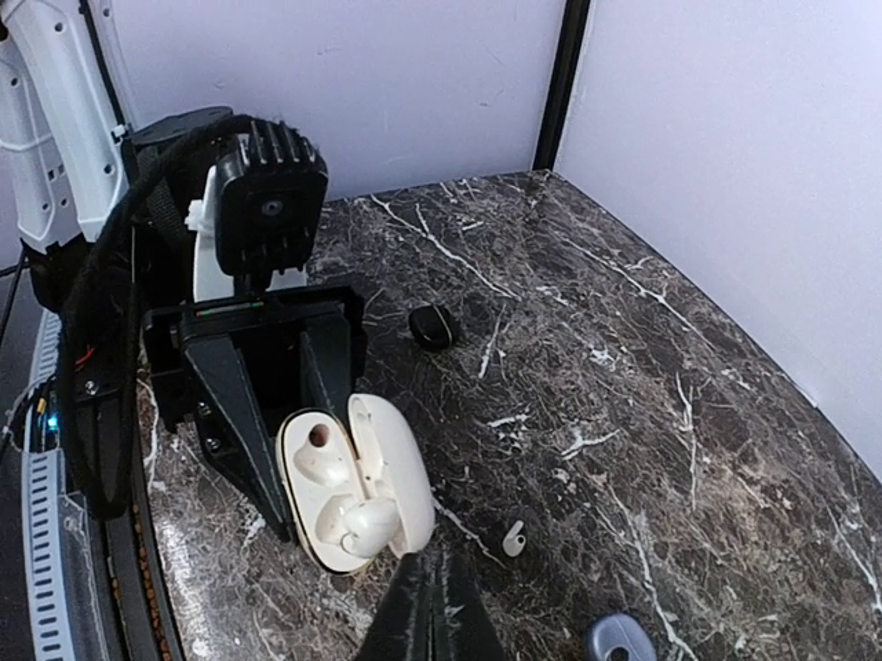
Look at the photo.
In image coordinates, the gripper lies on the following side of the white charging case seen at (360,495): right.
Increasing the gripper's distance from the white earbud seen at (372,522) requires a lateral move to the right.
